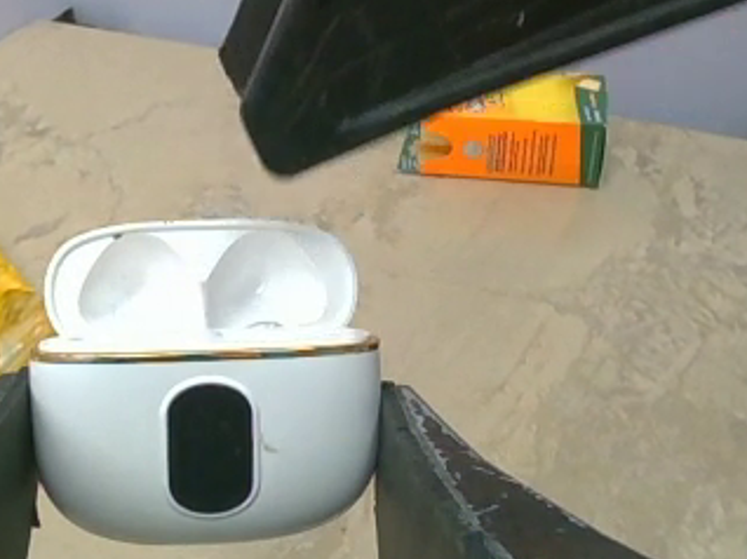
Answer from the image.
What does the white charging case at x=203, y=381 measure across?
~51 mm.

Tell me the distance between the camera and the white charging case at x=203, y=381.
~129 mm.

